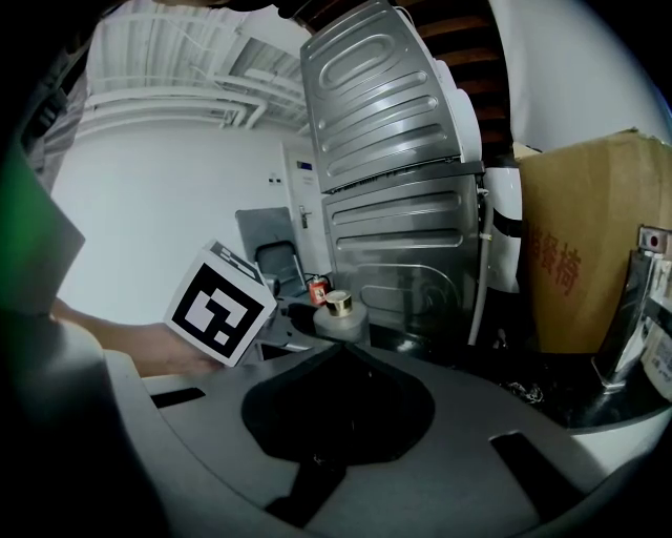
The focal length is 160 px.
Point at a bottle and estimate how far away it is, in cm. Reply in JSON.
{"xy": [341, 319], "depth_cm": 16.5}
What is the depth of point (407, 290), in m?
0.465
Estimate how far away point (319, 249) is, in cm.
241.8
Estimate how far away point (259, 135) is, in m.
1.526
